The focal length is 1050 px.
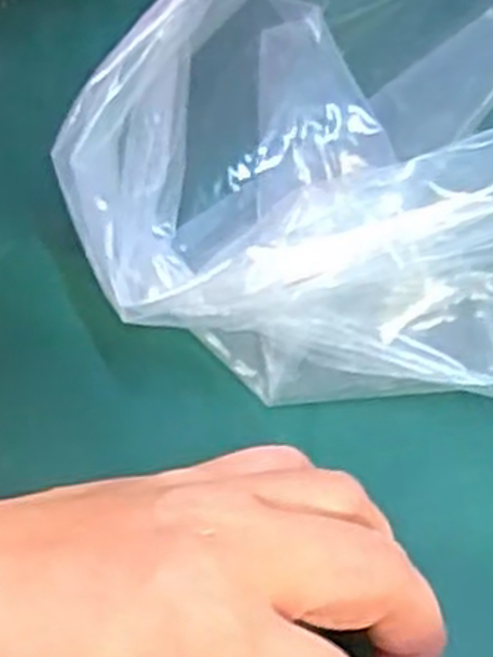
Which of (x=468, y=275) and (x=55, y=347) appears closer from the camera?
(x=468, y=275)

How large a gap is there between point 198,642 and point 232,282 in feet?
0.33

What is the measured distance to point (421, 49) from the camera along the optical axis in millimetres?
380

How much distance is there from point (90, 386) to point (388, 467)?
3.58 inches

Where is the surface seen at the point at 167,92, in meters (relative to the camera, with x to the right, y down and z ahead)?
(-0.024, -0.074, 0.331)

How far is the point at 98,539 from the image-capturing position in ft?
0.75

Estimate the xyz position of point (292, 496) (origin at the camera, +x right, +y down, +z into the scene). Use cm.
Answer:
(1.1, 3.9, 24.6)

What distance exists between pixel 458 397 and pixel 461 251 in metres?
0.05

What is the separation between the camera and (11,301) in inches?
12.85

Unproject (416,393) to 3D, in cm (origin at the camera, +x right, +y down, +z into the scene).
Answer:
(5.0, 1.9, 30.8)

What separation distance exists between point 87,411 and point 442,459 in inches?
4.09

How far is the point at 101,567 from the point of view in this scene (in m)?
0.22

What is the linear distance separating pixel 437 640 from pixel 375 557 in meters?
0.03

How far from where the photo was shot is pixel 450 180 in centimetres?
27.9

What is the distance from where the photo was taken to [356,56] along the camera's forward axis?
0.38 meters

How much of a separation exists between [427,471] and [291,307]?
0.205 ft

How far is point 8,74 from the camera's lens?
37.2cm

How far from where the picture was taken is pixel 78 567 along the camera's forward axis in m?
0.22

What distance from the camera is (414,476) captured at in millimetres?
301
